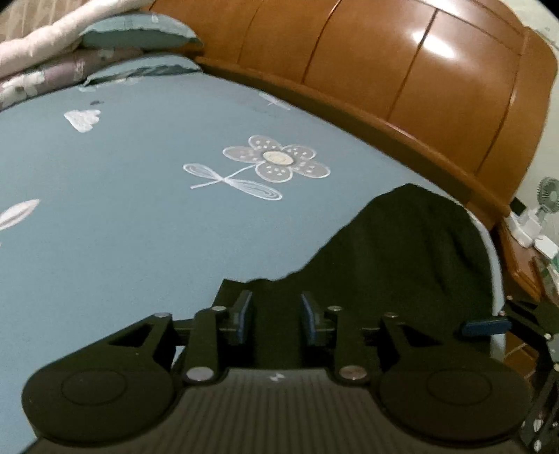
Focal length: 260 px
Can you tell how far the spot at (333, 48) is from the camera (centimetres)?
About 55.0 cm
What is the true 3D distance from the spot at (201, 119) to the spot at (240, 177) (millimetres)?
About 207 mm
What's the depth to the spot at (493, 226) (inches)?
About 19.1 in
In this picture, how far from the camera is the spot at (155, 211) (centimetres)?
About 23.4 cm
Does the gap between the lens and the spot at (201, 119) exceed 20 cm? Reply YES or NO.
YES
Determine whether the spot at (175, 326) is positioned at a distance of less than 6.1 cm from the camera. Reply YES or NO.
NO
